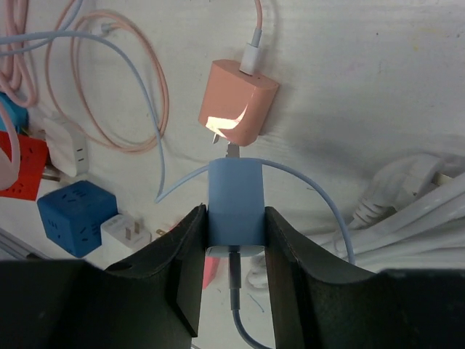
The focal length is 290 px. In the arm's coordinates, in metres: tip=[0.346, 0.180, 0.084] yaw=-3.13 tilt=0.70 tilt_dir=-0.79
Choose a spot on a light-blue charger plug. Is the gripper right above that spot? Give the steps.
Light-blue charger plug: pixel (234, 197)
Spot straight below the gripper: (235, 213)
Offset right in the picture ≈ 0.005 m
Offset up in the picture ≈ 0.014 m
Picture right, in the arm's axes = (cos(yaw), sin(yaw)) = (cos(-3.13), sin(-3.13)) = (-1.000, -0.012)
Picture up, in the arm's axes = (-sin(yaw), cos(yaw)) = (0.012, -1.000)
Move = offset right × picture right + offset up × picture up = 0.005 × (-1.000, -0.012) + 0.014 × (0.012, -1.000) = (-0.005, -0.014) m
Target = tip + move = (0.346, 0.180) + (-0.005, -0.014) = (0.341, 0.166) m
Distance to move = √((-0.005)² + (-0.014)²) = 0.015 m
Lined up (within 0.02 m)? 0.015 < 0.02, so yes
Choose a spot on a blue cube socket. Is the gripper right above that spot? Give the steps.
Blue cube socket: pixel (73, 219)
Spot straight below the gripper: (235, 213)
Offset right in the picture ≈ -0.212 m
Offset up in the picture ≈ -0.080 m
Picture right, in the arm's axes = (cos(yaw), sin(yaw)) = (cos(-3.13), sin(-3.13)) = (-1.000, -0.012)
Picture up, in the arm's axes = (-sin(yaw), cos(yaw)) = (0.012, -1.000)
Move = offset right × picture right + offset up × picture up = -0.212 × (-1.000, -0.012) + (-0.080) × (0.012, -1.000) = (0.211, 0.083) m
Target = tip + move = (0.346, 0.180) + (0.211, 0.083) = (0.557, 0.263) m
Distance to move = √(0.211² + 0.083²) = 0.227 m
Lined up (within 0.02 m)? 0.227 ≥ 0.02, so no
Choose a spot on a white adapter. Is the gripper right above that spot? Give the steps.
White adapter: pixel (127, 231)
Spot straight below the gripper: (235, 213)
Offset right in the picture ≈ -0.175 m
Offset up in the picture ≈ -0.102 m
Picture right, in the arm's axes = (cos(yaw), sin(yaw)) = (cos(-3.13), sin(-3.13)) = (-1.000, -0.012)
Picture up, in the arm's axes = (-sin(yaw), cos(yaw)) = (0.012, -1.000)
Move = offset right × picture right + offset up × picture up = -0.175 × (-1.000, -0.012) + (-0.102) × (0.012, -1.000) = (0.174, 0.104) m
Target = tip + move = (0.346, 0.180) + (0.174, 0.104) = (0.520, 0.284) m
Distance to move = √(0.174² + 0.104²) = 0.203 m
Lined up (within 0.02 m)? 0.203 ≥ 0.02, so no
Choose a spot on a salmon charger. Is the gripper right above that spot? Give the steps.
Salmon charger: pixel (239, 102)
Spot straight below the gripper: (235, 213)
Offset right in the picture ≈ -0.022 m
Offset up in the picture ≈ 0.050 m
Picture right, in the arm's axes = (cos(yaw), sin(yaw)) = (cos(-3.13), sin(-3.13)) = (-1.000, -0.012)
Picture up, in the arm's axes = (-sin(yaw), cos(yaw)) = (0.012, -1.000)
Move = offset right × picture right + offset up × picture up = -0.022 × (-1.000, -0.012) + 0.050 × (0.012, -1.000) = (0.023, -0.050) m
Target = tip + move = (0.346, 0.180) + (0.023, -0.050) = (0.369, 0.130) m
Distance to move = √(0.023² + (-0.050)²) = 0.055 m
Lined up (within 0.02 m)? 0.055 ≥ 0.02, so no
